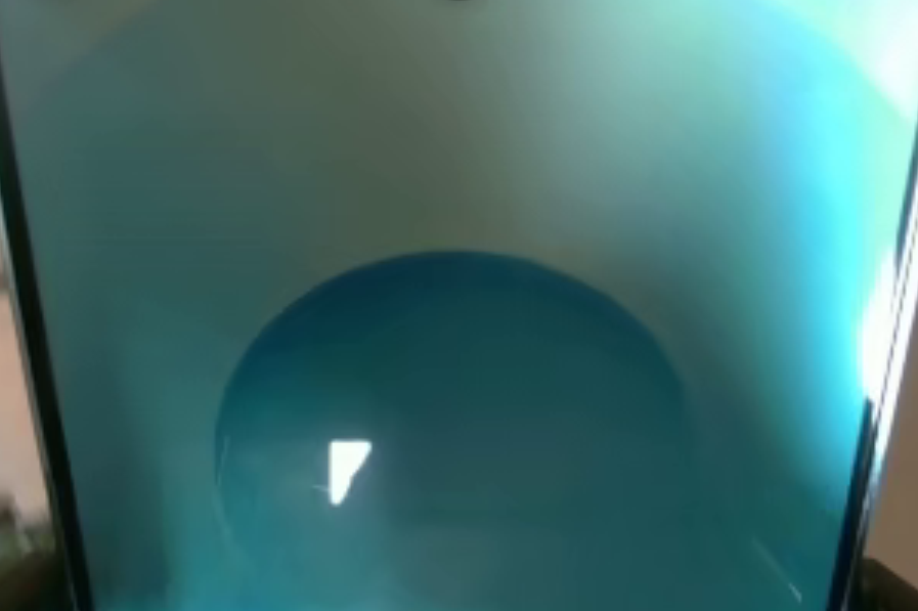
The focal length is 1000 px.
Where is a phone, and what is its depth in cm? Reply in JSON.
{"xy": [468, 155], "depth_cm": 7.5}
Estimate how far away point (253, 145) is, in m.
0.075
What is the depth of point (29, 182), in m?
0.076
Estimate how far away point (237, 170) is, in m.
0.076
